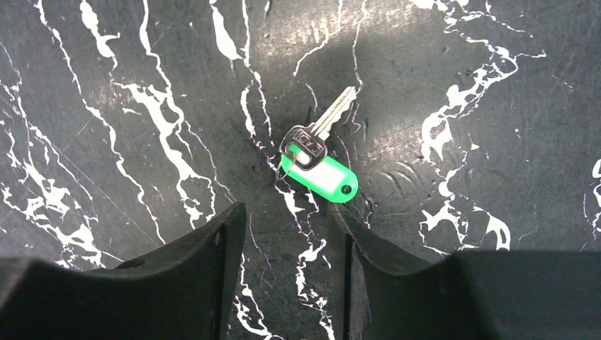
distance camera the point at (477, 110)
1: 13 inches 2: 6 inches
2
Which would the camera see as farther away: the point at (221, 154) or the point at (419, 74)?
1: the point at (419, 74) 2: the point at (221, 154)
2
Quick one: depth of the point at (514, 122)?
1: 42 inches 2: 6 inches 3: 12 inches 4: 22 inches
2
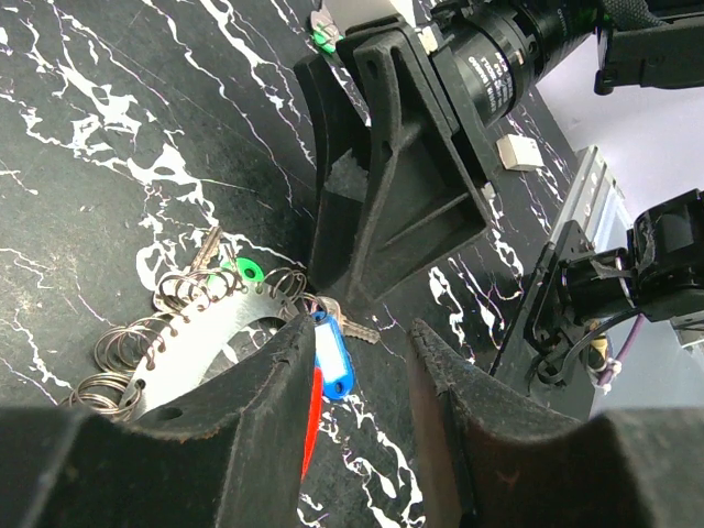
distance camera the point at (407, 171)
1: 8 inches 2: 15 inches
1
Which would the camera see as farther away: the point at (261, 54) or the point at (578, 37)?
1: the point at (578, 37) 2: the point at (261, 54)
2
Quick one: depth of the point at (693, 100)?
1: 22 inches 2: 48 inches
1
